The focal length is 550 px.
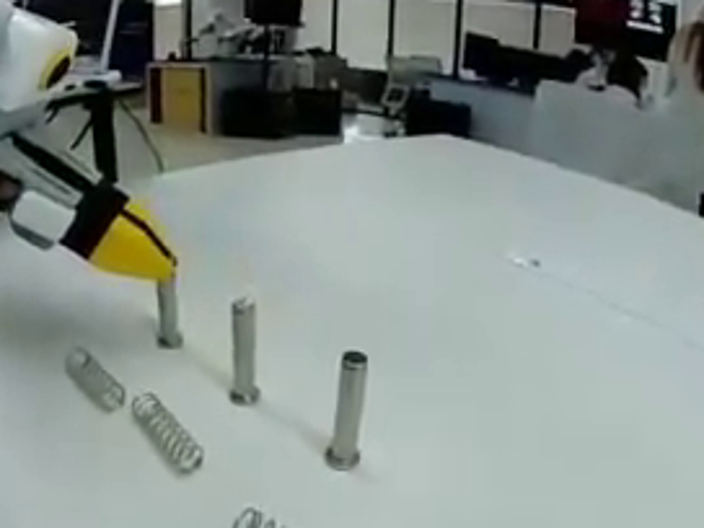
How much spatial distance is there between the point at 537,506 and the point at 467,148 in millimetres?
939

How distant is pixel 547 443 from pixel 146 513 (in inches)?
8.24

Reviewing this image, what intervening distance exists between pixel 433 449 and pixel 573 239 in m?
0.443

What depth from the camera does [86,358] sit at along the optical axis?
0.963ft

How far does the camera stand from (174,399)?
280mm

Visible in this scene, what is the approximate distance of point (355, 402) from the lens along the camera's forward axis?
23.5cm

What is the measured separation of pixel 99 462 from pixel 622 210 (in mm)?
824

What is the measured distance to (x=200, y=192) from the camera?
650 millimetres

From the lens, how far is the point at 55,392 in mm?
271

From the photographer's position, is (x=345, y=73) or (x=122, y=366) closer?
(x=122, y=366)

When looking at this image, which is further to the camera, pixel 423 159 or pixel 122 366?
pixel 423 159

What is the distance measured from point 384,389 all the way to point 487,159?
0.799 metres

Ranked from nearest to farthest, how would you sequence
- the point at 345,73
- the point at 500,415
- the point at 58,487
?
the point at 58,487, the point at 500,415, the point at 345,73

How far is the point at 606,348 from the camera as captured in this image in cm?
38.4

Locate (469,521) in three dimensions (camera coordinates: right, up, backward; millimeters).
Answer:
(56, -111, -221)

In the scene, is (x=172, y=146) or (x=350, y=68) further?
(x=350, y=68)

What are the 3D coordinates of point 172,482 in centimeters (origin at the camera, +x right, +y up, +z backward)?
(-7.9, -9.8, -22.2)

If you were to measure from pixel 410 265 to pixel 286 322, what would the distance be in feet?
0.516

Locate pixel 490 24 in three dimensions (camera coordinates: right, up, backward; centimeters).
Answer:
(155.9, 255.8, -537.2)

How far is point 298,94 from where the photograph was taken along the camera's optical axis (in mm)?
4638

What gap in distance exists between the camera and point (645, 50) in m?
2.655

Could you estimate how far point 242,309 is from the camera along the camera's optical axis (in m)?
0.262

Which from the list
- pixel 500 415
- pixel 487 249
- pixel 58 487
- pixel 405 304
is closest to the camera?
pixel 58 487
